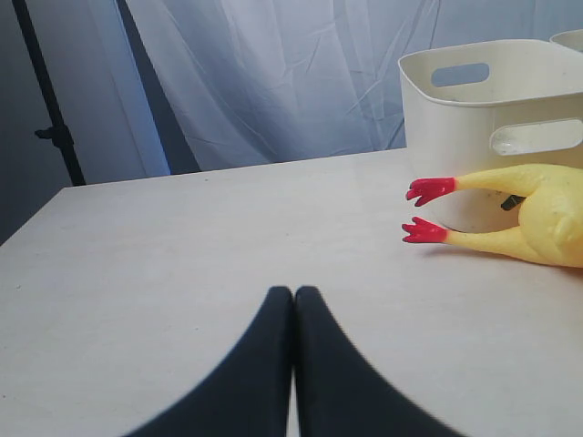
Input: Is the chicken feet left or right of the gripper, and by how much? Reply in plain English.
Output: Laterally, the chicken feet lies away from the gripper tips by 125 mm to the right.
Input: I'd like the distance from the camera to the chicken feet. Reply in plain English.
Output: The camera depth at the chicken feet is 412 mm.
